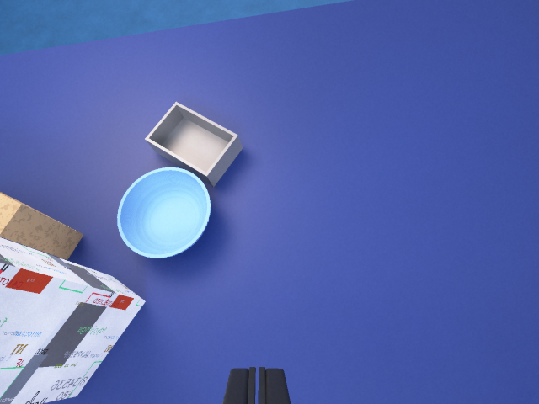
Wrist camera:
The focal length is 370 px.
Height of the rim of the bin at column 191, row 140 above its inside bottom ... 2 cm
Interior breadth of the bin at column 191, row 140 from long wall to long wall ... 5 cm
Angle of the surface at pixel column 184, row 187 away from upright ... 42 degrees
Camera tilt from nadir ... 22 degrees
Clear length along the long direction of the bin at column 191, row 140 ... 7 cm
